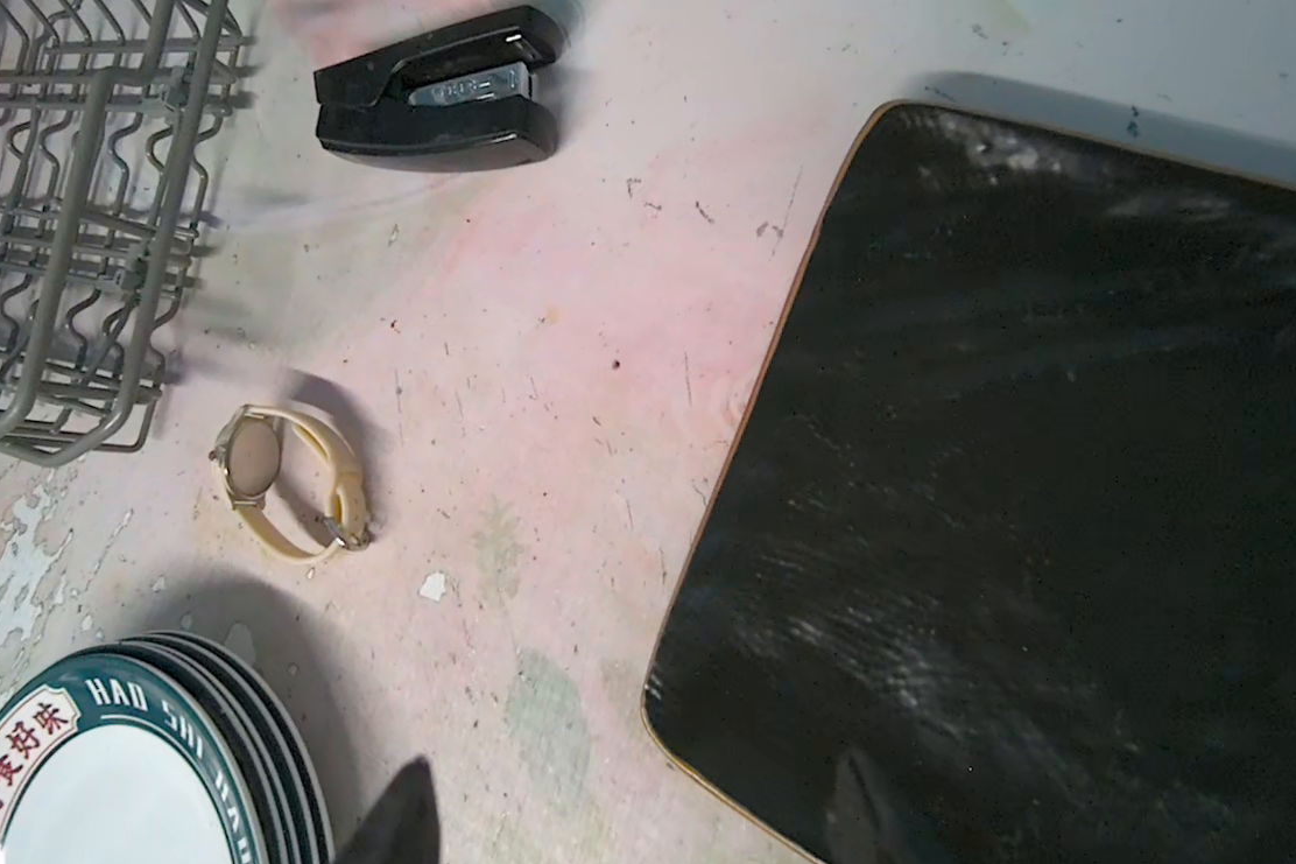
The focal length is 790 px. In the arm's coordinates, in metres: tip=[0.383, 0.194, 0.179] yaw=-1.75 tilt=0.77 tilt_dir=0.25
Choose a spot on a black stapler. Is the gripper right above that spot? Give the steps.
Black stapler: at (425, 105)
Where the gripper would land: (811, 640)
Gap right in the image ≈ -0.136 m
Gap up in the image ≈ 0.177 m
Image right, in the arm's axes = (cos(yaw), sin(yaw)) = (cos(-1.75), sin(-1.75)) = (-0.178, -0.984)
Image up, in the arm's axes = (-sin(yaw), cos(yaw)) = (0.984, -0.178)
Move = gap right · image right + gap up · image up = -0.136 · (-0.178, -0.984) + 0.177 · (0.984, -0.178) = (0.198, 0.102) m
New position = tip + move = (0.383, 0.194) + (0.198, 0.102) = (0.581, 0.296) m
Length of the move = √(0.198² + 0.102²) = 0.223 m
Lined up (within 0.02 m)? 0.223 ≥ 0.02, so no
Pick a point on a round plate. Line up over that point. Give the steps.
Round plate: at (99, 838)
Where the gripper would land: (811, 640)
Gap right in the image ≈ -0.278 m
Gap up in the image ≈ -0.084 m
Image right, in the arm's axes = (cos(yaw), sin(yaw)) = (cos(-1.75), sin(-1.75)) = (-0.178, -0.984)
Image up, in the arm's axes = (-sin(yaw), cos(yaw)) = (0.984, -0.178)
Move = gap right · image right + gap up · image up = -0.278 · (-0.178, -0.984) + (-0.084) · (0.984, -0.178) = (-0.033, 0.289) m
New position = tip + move = (0.383, 0.194) + (-0.033, 0.289) = (0.350, 0.483) m
Length of the move = √((-0.033)² + 0.289²) = 0.291 m
Lined up before moving (within 0.02 m)? 0.291 ≥ 0.02, so no
